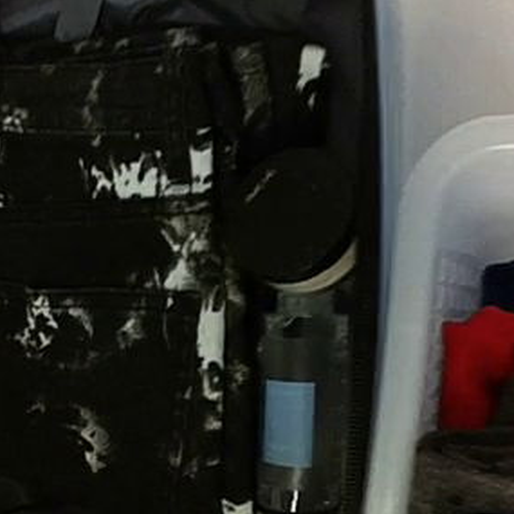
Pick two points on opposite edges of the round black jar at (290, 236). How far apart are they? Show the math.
Real size ≈ 6.3 cm
Edge pixels: (290, 150), (290, 291)
Apparent size = 291 - 150 = 141 px
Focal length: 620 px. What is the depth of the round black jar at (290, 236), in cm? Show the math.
Depth = focal length · real size / apparent size = 620 · 6.3 / 141 = 27.7 cm
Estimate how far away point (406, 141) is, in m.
0.315
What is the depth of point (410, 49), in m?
0.318
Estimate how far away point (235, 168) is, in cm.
29.0
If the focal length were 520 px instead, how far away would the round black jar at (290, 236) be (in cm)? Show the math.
Depth = focal length · real size / apparent size = 520 · 6.3 / 141 = 23.2 cm
